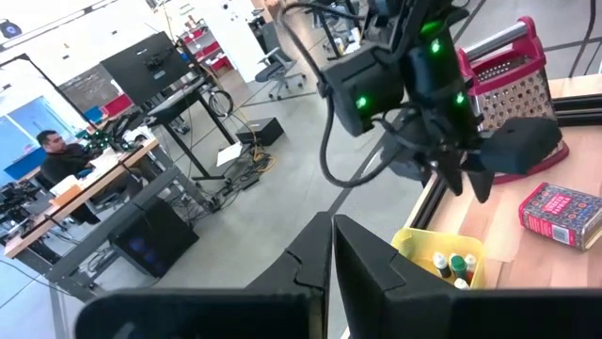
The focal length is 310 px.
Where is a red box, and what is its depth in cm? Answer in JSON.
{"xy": [562, 209], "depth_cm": 40.6}
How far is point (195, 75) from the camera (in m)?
3.085
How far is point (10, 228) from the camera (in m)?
2.278
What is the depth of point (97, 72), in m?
4.544
